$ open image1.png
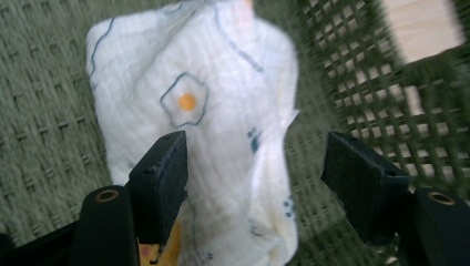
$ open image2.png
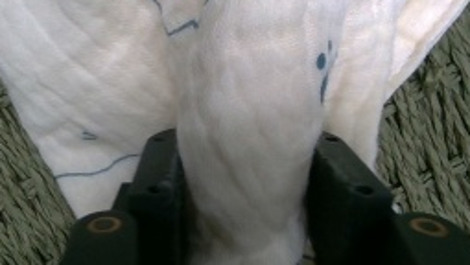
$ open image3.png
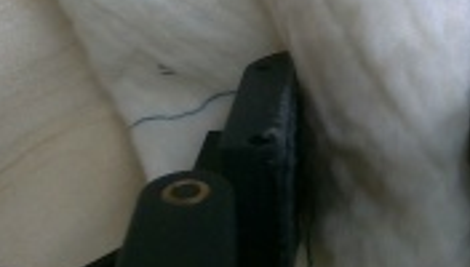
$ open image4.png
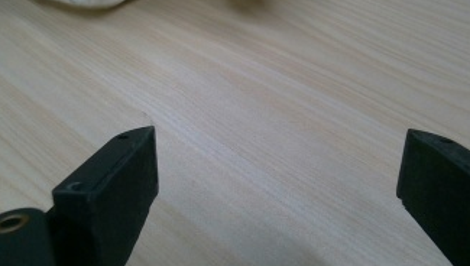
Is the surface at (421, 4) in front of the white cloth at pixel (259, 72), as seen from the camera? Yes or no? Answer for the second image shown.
no
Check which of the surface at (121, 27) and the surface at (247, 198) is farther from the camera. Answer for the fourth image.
The more distant is the surface at (121, 27).
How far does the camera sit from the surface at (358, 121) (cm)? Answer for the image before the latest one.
Roughly 8.1 centimetres.
